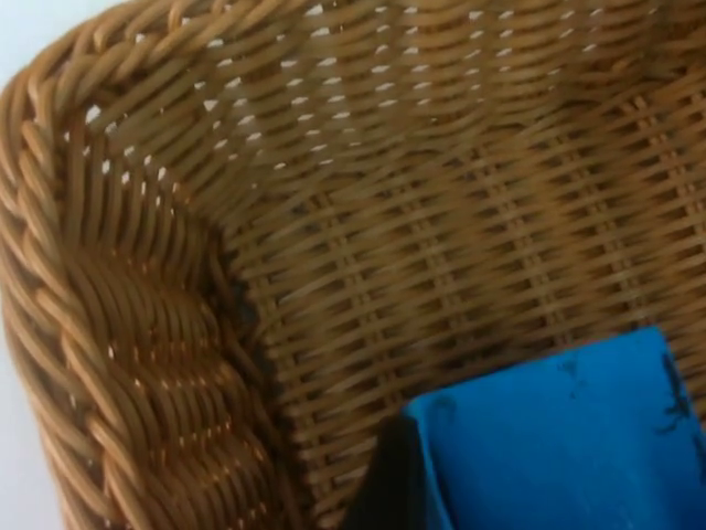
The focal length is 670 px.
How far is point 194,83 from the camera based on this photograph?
147mm

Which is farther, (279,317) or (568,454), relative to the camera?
(279,317)

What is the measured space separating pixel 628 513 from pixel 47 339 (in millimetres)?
107

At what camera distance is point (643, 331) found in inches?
5.03

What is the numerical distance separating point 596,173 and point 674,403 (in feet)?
0.28

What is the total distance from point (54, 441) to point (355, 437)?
75 millimetres

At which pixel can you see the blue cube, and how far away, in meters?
(551, 443), 0.122 meters

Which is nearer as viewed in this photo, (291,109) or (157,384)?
(157,384)

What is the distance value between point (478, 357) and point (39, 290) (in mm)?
106

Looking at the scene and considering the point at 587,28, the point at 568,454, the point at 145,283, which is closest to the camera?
the point at 568,454

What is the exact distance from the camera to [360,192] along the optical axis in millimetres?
186

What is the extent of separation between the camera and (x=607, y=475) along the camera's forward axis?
121 millimetres

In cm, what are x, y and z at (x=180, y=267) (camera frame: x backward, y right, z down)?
(-16.7, -4.4, -0.3)

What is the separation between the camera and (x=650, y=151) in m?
0.19

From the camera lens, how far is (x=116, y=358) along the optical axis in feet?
0.42

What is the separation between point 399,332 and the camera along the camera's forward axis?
0.18 m

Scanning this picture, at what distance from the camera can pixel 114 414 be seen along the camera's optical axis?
12.0 cm

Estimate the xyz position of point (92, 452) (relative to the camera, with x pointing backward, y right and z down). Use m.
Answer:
(-0.118, -0.046, 0.030)
